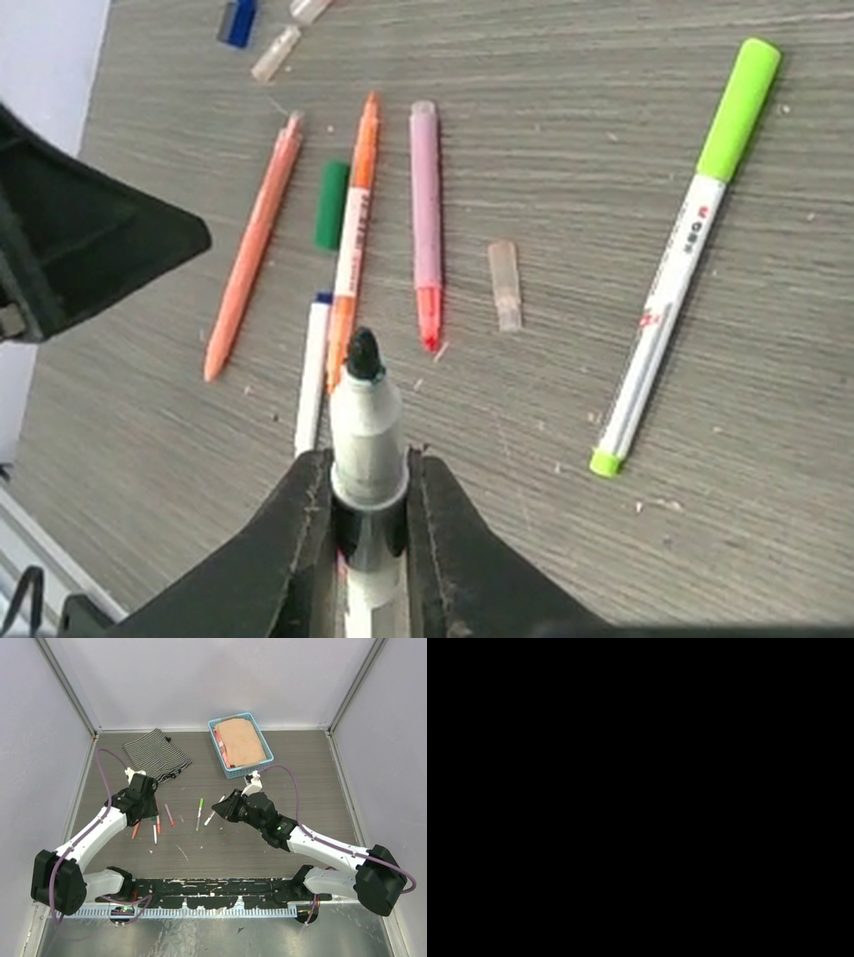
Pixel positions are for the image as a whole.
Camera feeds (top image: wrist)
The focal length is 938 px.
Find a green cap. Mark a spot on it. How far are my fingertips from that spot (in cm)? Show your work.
Where the fingertips would meet: at (366, 469), depth ≈ 14.9 cm
Green cap: at (743, 105), depth ≈ 27.7 cm
Ahead = object depth - fingertip depth = 27.7 - 14.9 = 12.8 cm
Right of the fingertips ≈ 11.0 cm
Down from the fingertips ≈ -9.3 cm
Straight-line distance = √(ahead² + right² + down²) = √(12.8² + 11.0² + (-9.3)²) = 19.3 cm
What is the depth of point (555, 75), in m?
0.347
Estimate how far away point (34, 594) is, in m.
0.618
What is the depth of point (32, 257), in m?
0.301
